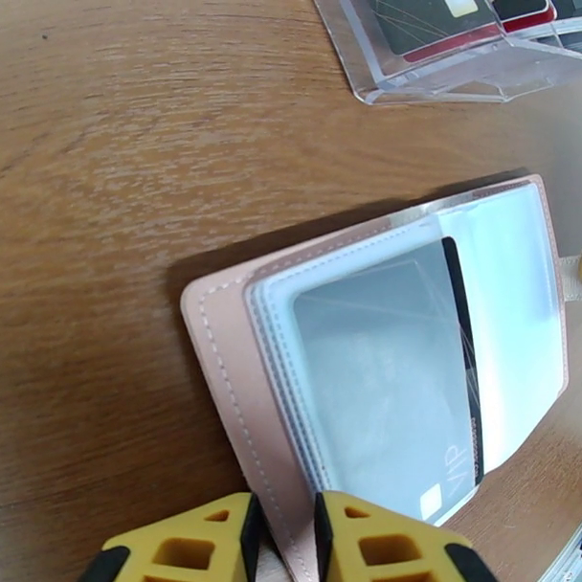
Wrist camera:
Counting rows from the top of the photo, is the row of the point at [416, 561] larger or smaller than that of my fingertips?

The row number is larger for the point at [416, 561].

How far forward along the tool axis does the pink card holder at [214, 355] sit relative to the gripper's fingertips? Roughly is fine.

1 centimeter.

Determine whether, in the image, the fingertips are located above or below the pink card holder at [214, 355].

The fingertips appear below the pink card holder at [214, 355] in the image.

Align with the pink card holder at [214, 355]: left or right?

Left.

